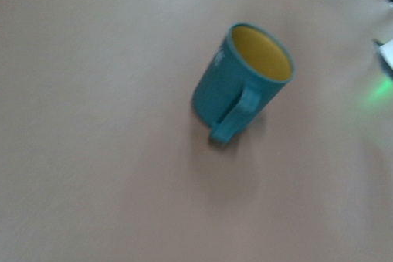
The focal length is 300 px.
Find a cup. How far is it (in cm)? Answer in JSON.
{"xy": [241, 80], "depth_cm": 28.3}
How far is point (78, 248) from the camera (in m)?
0.214
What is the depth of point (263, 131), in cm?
39.1
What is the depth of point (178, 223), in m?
0.264
